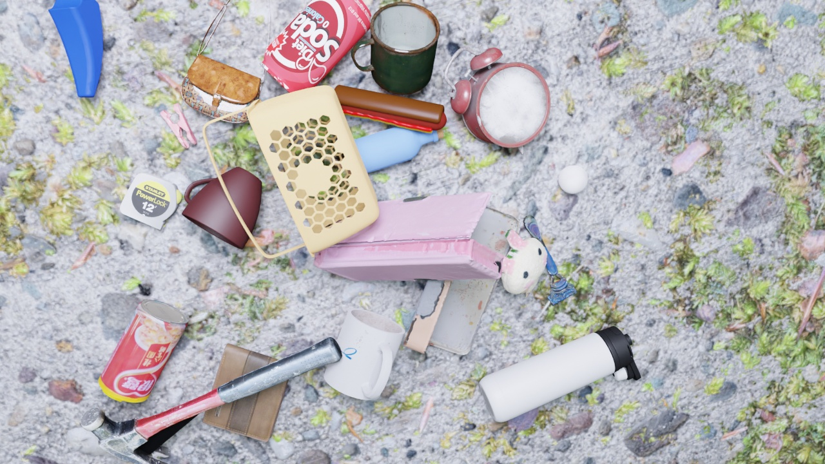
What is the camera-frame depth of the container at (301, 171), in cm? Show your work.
Opposite edges: (259, 101), (319, 252)
Physical span parallel to the image plane ≈ 19.4 cm
Span in the image = sqrt((319 - 259)^2 + (252 - 101)^2) = 162 px
Focal length ≈ 590 px
Depth = focal length * physical span / span in the image = 590 * 19.4 / 162 = 70.7 cm
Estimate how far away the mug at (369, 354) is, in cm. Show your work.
Opposite edges: (379, 314), (348, 396)
Physical span parallel to the image plane ≈ 11.8 cm
Span in the image = sqrt((379 - 348)^2 + (396 - 314)^2) = 88 px
Depth = focal length * physical span / span in the image = 590 * 11.8 / 88 = 79.1 cm
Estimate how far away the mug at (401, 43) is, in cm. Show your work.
Opposite edges: (400, 2), (400, 95)
Physical span parallel to the image plane ≈ 11.7 cm
Span in the image = 95 - 2 = 93 px
Depth = focal length * physical span / span in the image = 590 * 11.7 / 93 = 74.2 cm
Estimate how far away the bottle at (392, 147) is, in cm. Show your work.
Opposite edges: (361, 156), (438, 131)
Physical span parallel to the image plane ≈ 10.9 cm
Span in the image = sqrt((438 - 361)^2 + (156 - 131)^2) = 81 px
Depth = focal length * physical span / span in the image = 590 * 10.9 / 81 = 79.4 cm
